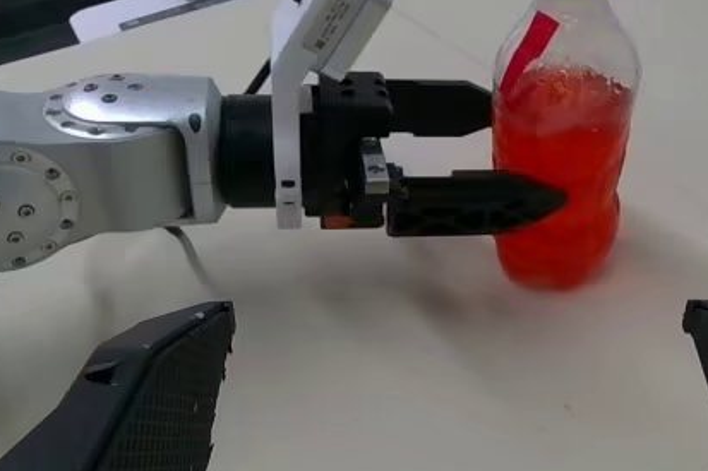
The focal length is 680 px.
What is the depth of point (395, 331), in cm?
32.9
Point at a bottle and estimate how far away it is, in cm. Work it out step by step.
Position in the image: (568, 64)
Edges: (496, 88), (632, 107)
Apparent span = √((632 − 496)² + (107 − 88)²) = 137 px
Real span ≈ 5.6 cm
Distance from the camera = focal length × real span / apparent span = 680 × 5.6 / 137 = 27.8 cm
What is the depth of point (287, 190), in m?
0.277
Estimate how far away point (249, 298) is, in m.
0.356
